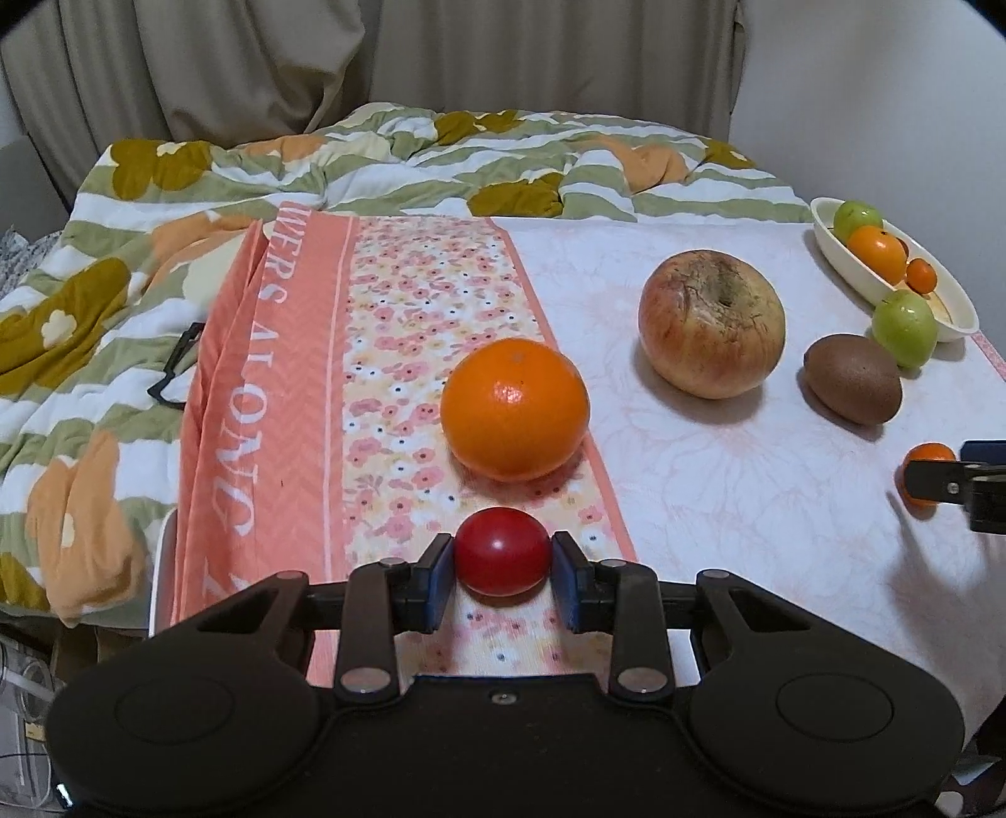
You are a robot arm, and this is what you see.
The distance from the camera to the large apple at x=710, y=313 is 18.0 cm.
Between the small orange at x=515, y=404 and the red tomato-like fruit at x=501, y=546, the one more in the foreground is the red tomato-like fruit.
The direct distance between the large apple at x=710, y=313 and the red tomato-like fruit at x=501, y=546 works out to 12.9 cm.
